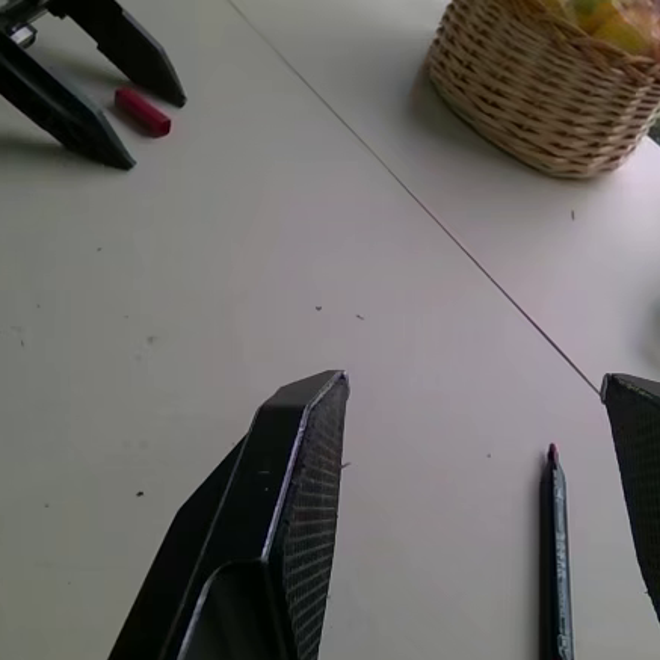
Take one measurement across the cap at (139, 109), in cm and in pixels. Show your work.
Physical span ≈ 3.8 cm
Edges: (117, 89), (166, 134)
Span in the image = √((166 - 117)² + (134 - 89)²) = 67 px
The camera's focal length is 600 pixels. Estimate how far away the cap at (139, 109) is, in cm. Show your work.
Depth = focal length × physical span / span in the image = 600 × 3.8 / 67 = 34.0 cm
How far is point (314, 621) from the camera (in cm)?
7.5
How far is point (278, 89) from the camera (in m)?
0.44
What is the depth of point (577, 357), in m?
0.38
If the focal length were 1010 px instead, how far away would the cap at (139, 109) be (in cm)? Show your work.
Depth = focal length × physical span / span in the image = 1010 × 3.8 / 67 = 57.3 cm
